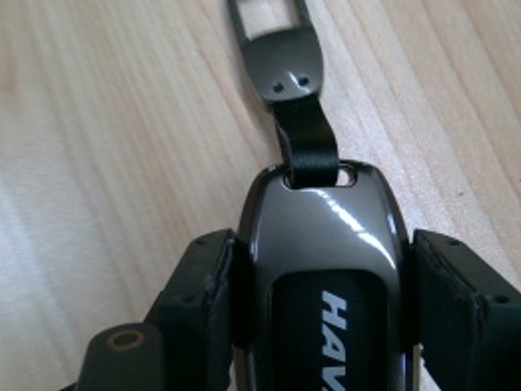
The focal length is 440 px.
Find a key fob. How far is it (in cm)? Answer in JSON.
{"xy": [326, 374], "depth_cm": 8.4}
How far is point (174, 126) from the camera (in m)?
0.123
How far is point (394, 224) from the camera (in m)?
0.084
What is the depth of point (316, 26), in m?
0.125
